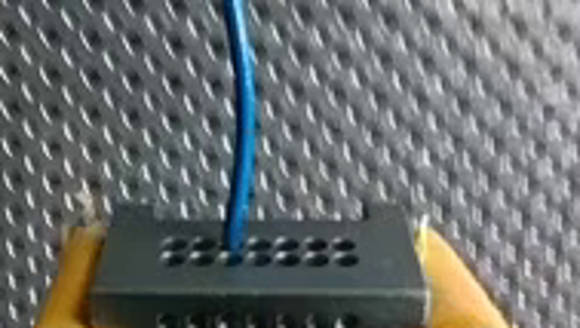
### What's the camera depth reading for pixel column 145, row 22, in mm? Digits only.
433

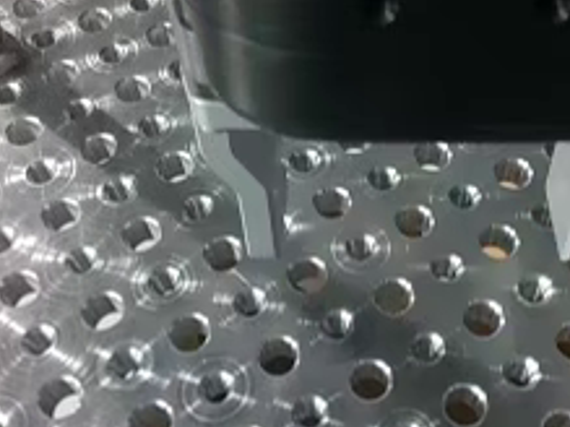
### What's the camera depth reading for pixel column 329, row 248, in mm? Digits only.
181

